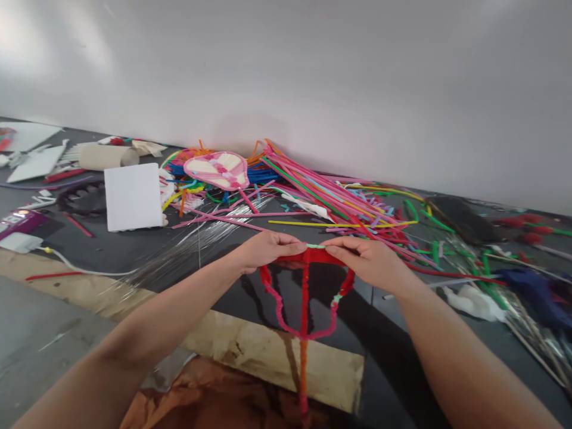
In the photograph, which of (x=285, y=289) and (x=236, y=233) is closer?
(x=285, y=289)

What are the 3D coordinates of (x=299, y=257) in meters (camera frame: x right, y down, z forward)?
(0.019, 0.089, 0.299)

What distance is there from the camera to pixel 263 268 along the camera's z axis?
11.43 inches

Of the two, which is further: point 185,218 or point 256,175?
point 256,175

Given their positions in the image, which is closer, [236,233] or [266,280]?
[266,280]

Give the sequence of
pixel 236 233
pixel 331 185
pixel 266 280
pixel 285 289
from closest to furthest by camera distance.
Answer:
pixel 266 280 → pixel 285 289 → pixel 236 233 → pixel 331 185

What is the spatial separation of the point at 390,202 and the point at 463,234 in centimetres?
15.9

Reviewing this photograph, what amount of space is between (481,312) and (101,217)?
718 mm

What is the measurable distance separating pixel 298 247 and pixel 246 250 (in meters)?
0.08

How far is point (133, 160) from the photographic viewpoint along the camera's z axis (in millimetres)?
457

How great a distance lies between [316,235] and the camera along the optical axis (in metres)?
0.42

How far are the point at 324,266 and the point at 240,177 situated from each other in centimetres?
31.6

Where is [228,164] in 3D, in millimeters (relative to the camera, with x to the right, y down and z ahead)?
(-146, -167, 461)

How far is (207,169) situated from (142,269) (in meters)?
0.31

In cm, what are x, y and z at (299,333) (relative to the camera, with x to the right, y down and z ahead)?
(1.7, 21.4, 25.9)

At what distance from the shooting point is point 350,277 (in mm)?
300

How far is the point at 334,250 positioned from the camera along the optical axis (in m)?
0.30

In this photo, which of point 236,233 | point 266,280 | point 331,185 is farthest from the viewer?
point 331,185

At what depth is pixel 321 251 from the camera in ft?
1.01

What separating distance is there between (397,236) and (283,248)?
0.875ft

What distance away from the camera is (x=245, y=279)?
1.056 feet

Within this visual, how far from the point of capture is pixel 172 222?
381 mm

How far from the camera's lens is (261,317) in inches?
11.26
